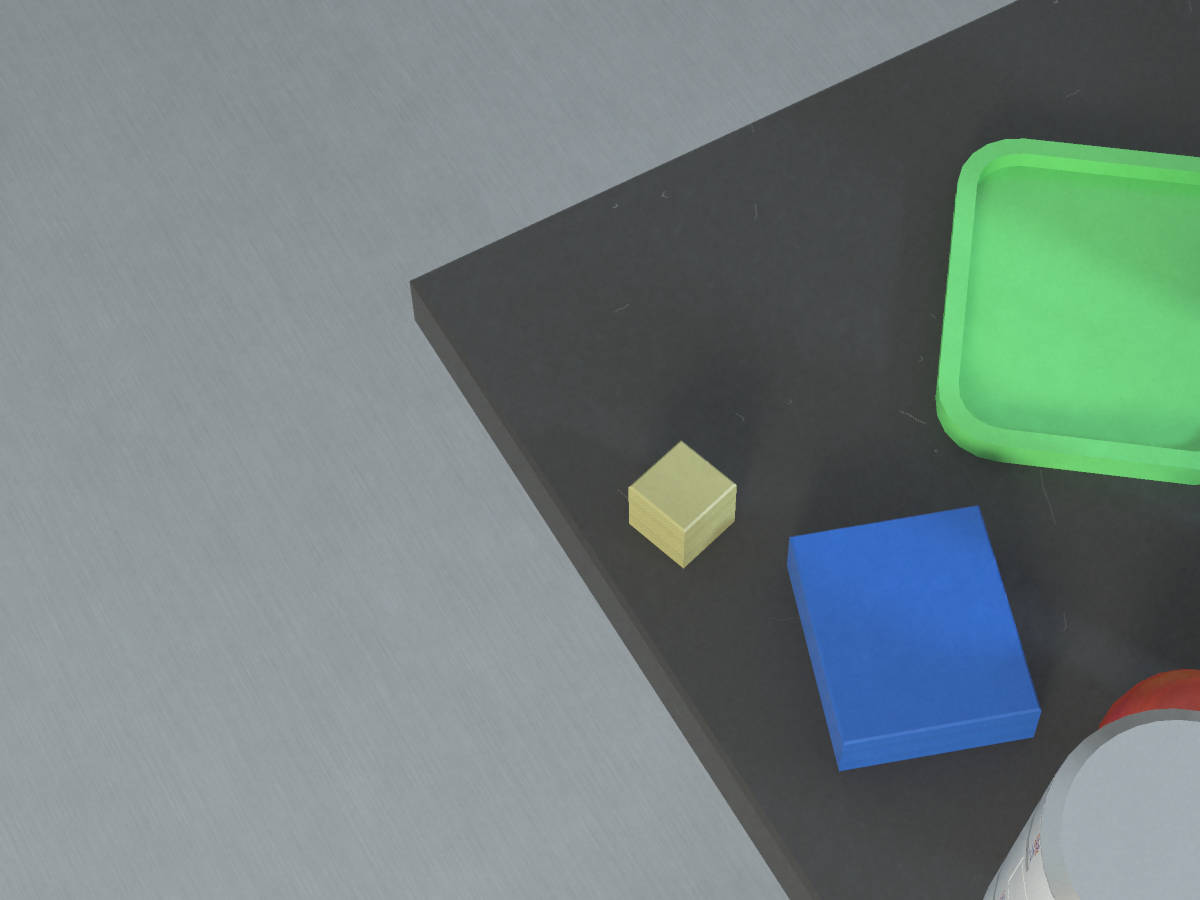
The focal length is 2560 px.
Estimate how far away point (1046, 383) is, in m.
0.935
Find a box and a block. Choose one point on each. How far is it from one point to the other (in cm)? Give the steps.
Box: pixel (911, 638), depth ≈ 86.0 cm
Block: pixel (682, 504), depth ≈ 88.3 cm
Difference across the image ≈ 8.8 cm
Depth difference = 88.3 - 86.0 = 2.3 cm
Total distance = sqrt(difference across the image^2 + depth difference^2) = sqrt(8.8^2 + 2.3^2) = 9.1 cm
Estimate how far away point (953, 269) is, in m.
0.953
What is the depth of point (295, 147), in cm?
213.1
